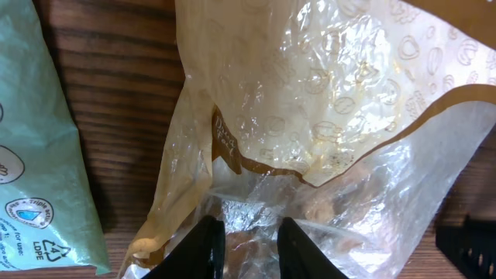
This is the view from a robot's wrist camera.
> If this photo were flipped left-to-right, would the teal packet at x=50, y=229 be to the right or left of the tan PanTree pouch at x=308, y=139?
right
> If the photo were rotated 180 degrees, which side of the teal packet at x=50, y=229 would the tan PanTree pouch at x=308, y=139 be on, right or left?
left
